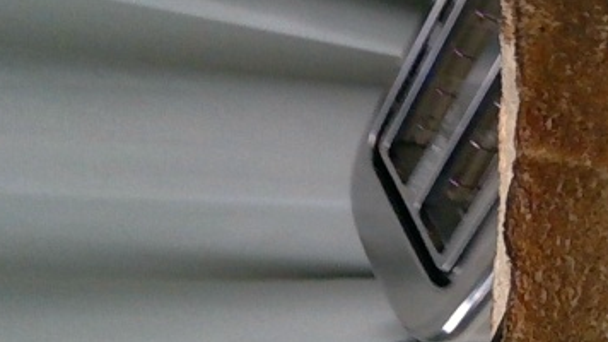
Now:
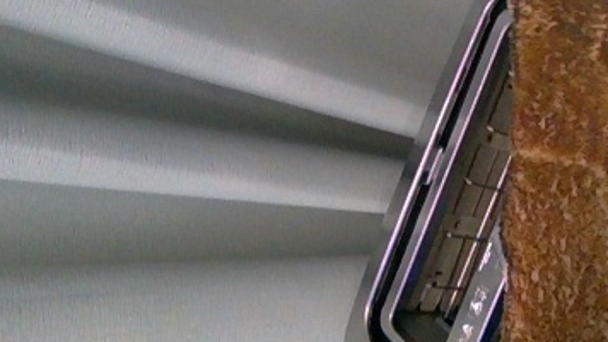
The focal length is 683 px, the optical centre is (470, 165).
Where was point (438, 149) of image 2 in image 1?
[437, 23]
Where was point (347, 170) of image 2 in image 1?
[381, 20]
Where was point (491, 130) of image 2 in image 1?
[481, 16]
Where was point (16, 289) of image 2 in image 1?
[129, 78]
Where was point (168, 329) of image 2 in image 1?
[232, 122]
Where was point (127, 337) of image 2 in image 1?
[202, 124]
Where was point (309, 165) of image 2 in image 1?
[350, 13]
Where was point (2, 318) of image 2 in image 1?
[119, 98]
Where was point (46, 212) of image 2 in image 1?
[151, 25]
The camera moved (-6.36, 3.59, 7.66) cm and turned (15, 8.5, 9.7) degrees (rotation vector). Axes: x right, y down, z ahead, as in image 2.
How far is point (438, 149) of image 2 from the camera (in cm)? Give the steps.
In image 1: (437, 23)
Lens distortion: small
Corrected for the turn = (437, 23) rotated by (-15, -8.5, -9.7) degrees = (327, 219)
Disparity in x = 327 - 438 = -111 px
Pixels from centre = 327 - 470 = -143 px
Depth = (focal length · move right - pixels from centre · move ahead) / disparity = (683 · (-6.36) - (-143) · 7.66) / (-111) = (-4343.88 - (-1095.38)) / (-111) = -3248.5 / (-111) = 29.3 cm
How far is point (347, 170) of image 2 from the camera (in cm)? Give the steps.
In image 1: (381, 20)
Lens distortion: small
Corrected for the turn = (381, 20) rotated by (-15, -8.5, -9.7) degrees = (269, 225)
Disparity in x = 269 - 347 = -78 px
Pixels from centre = 269 - 470 = -201 px
Depth = (focal length · move right - pixels from centre · move ahead) / disparity = (683 · (-6.36) - (-201) · 7.66) / (-78) = (-4343.88 - (-1539.66)) / (-78) = -2804.22 / (-78) = 36.0 cm
